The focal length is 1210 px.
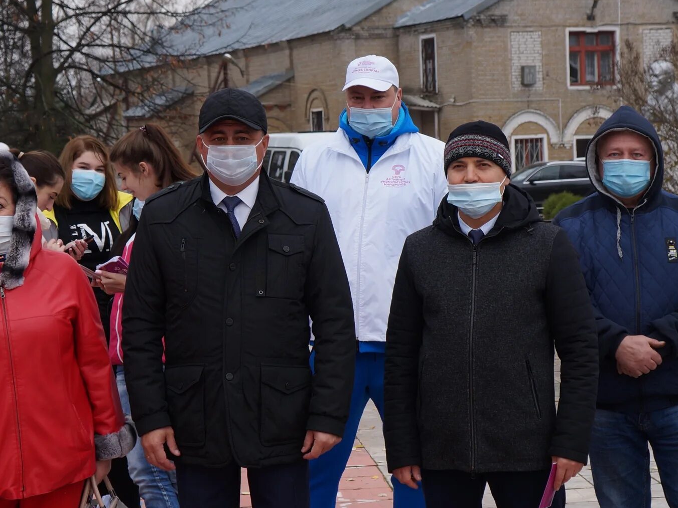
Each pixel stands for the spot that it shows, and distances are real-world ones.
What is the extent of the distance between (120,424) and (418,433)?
1004 millimetres

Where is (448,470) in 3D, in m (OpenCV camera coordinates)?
(0.36, 0.71, 4.01)

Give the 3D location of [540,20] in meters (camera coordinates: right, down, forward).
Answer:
(6.59, -7.66, 39.95)

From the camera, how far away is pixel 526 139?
4029 cm

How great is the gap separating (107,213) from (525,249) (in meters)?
2.52

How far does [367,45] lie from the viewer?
42.4 m

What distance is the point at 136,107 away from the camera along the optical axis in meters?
22.5

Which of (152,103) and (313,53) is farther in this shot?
(313,53)

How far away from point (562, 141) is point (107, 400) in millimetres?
37640

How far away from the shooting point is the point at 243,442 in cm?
387

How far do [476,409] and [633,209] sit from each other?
110cm

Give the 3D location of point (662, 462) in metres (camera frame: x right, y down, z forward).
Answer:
(1.19, 0.77, 4.51)

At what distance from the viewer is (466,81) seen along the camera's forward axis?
39448 millimetres

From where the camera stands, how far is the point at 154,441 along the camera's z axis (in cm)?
389

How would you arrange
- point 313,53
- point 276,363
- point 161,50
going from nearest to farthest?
point 276,363
point 161,50
point 313,53

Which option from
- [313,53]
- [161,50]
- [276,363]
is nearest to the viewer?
[276,363]

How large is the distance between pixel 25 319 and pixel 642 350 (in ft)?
6.91

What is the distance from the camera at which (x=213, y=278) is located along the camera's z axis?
3.89 m

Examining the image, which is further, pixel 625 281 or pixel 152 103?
pixel 152 103

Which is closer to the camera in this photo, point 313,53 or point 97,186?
point 97,186

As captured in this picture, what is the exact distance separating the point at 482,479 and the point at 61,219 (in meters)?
2.61

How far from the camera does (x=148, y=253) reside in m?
3.94

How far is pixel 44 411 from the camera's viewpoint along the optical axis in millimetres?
3855
